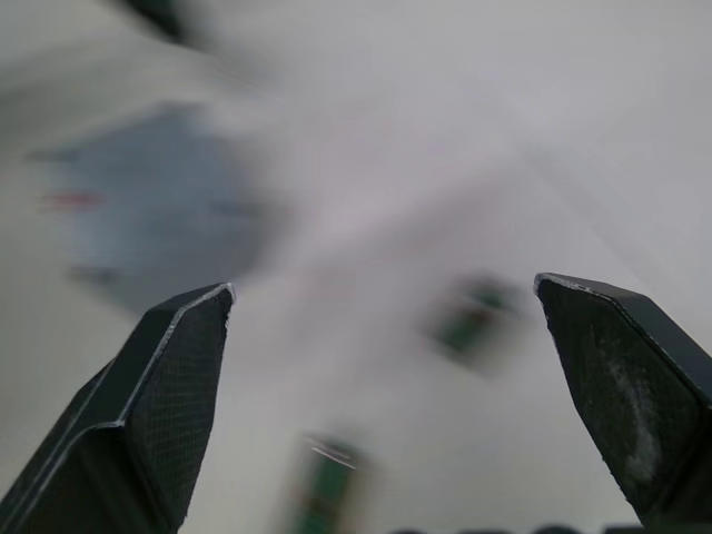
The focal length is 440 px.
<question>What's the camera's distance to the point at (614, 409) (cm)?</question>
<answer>7.4 centimetres</answer>
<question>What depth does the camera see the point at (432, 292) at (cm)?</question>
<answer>21.5 centimetres</answer>
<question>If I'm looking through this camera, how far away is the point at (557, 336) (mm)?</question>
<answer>94 millimetres</answer>
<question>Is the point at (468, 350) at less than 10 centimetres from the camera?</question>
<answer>no</answer>
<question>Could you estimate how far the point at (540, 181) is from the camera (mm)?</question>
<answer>245 millimetres</answer>
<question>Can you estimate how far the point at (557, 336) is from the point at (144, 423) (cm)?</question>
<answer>8.0 centimetres</answer>
